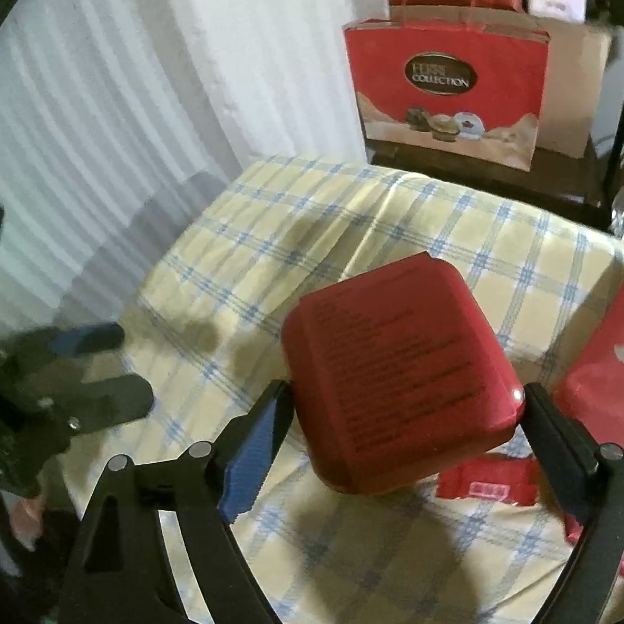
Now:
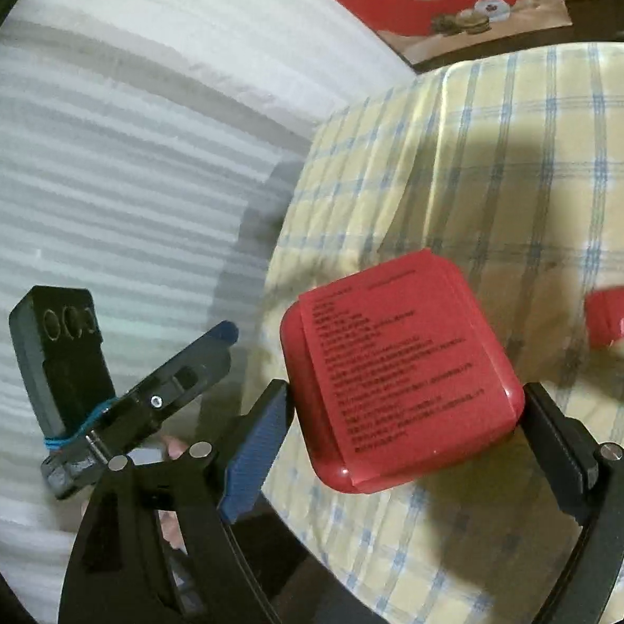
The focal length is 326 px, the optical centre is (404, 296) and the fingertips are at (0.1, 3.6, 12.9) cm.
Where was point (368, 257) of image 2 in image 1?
[246, 327]
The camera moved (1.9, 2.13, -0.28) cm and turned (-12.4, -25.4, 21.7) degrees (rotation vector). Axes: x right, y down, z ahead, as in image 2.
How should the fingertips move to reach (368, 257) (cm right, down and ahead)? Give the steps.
Match in image 1: (246, 327)
Lens distortion: too large to triangulate
Depth: about 21.7 cm
Right of the camera = (x - centre x) * depth / focal length = (368 - 404) * 21.7 / 326 = -2.4 cm
Down from the camera = (y - centre y) * depth / focal length = (257 - 296) * 21.7 / 326 = -2.6 cm
From the fingertips = (right, down, depth) - fingertips = (-2.4, -2.6, 21.7) - (0.1, 3.6, 12.9) = (-2.5, -6.2, 8.8) cm
Between the fingers? no
